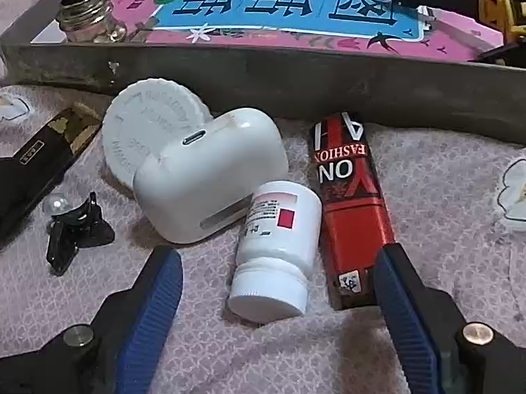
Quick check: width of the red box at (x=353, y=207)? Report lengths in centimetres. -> approximately 2.3 centimetres
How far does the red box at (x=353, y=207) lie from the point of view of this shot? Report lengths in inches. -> approximately 5.8 inches
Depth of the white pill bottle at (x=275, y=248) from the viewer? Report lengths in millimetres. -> approximately 131 millimetres
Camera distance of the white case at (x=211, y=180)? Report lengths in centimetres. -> approximately 14.4 centimetres
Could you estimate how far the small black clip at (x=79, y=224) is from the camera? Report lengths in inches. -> approximately 5.9 inches
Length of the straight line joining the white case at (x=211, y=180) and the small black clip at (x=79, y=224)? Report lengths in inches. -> approximately 2.4 inches
